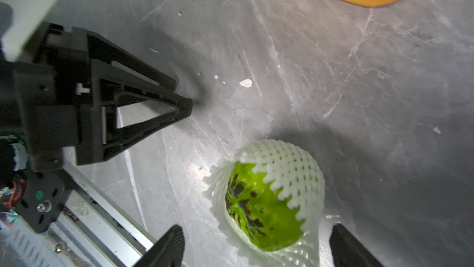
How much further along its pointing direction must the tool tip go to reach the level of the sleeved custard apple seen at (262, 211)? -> 1.8 centimetres.
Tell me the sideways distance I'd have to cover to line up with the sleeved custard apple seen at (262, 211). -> 0.6 centimetres to the right.
